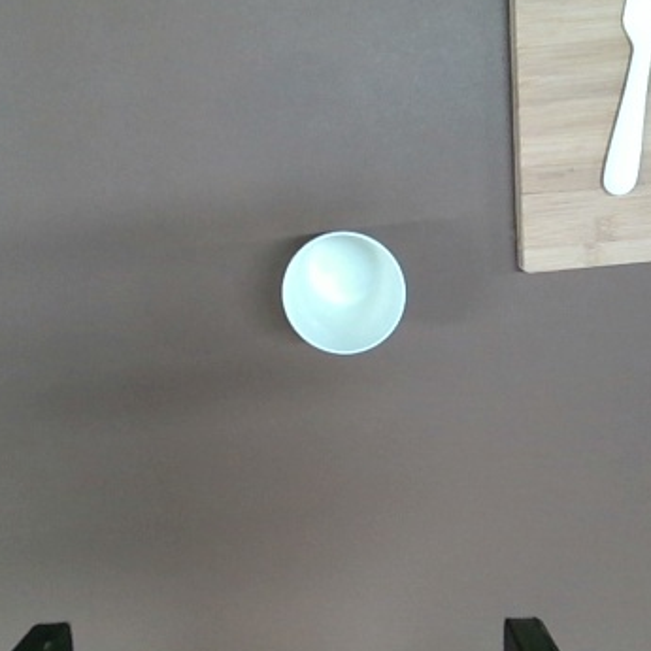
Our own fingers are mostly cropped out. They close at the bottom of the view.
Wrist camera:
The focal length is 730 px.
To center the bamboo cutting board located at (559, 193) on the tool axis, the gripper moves 6.5 in right and 5.4 in up.
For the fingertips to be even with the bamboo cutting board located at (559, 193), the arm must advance 13.8 in.
